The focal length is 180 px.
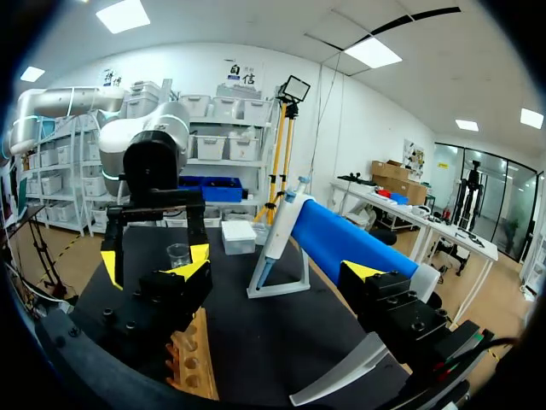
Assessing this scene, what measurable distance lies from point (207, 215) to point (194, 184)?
0.413m

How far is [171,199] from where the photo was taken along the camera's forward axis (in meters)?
0.192

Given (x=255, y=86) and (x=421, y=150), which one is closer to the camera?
(x=255, y=86)

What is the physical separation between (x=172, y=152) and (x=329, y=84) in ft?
9.780

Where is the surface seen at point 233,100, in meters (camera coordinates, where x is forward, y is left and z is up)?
(1.587, 0.437, 1.003)

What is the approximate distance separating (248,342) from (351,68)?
3.261 m

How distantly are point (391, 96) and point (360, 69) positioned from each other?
1191 millimetres

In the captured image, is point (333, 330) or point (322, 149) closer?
point (333, 330)

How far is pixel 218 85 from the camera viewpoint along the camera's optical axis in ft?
6.246

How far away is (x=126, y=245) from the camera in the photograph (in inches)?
18.27

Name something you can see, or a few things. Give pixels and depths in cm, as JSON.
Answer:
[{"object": "white pipette", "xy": [275, 235], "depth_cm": 28.8}]

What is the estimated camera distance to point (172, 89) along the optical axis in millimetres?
1718

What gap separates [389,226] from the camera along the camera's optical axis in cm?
264.4

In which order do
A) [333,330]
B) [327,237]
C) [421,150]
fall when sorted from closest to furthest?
[327,237] < [333,330] < [421,150]

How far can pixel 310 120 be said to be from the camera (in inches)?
95.62

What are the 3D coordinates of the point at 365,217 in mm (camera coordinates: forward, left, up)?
(2640, -1430, -283)

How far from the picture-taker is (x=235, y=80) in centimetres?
195.0

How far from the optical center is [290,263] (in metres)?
0.550
